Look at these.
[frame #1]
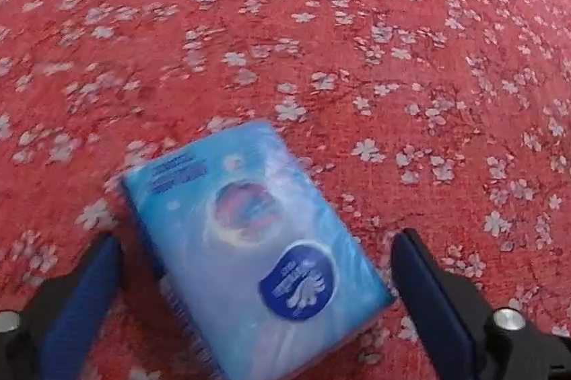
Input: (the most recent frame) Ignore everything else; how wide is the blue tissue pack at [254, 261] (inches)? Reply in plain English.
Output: The true width of the blue tissue pack at [254, 261] is 2.0 in.
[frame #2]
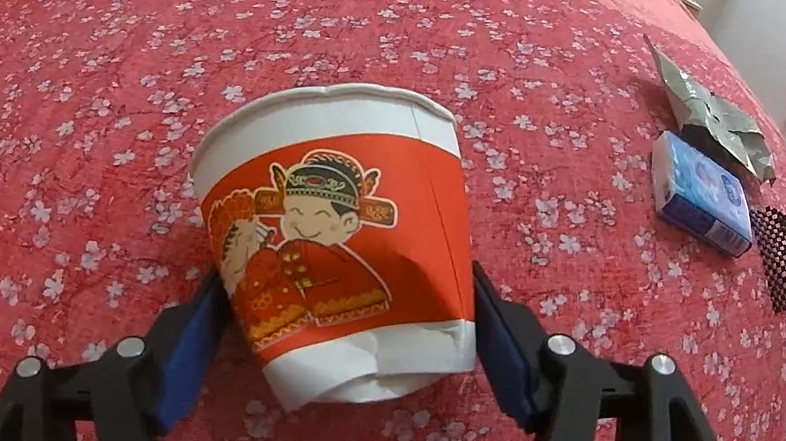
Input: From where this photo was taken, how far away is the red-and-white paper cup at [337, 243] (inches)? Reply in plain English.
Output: The red-and-white paper cup at [337, 243] has a depth from the camera of 3.4 in.
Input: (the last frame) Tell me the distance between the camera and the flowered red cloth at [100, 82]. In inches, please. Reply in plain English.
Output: From where the picture was taken, the flowered red cloth at [100, 82] is about 7.3 in away.
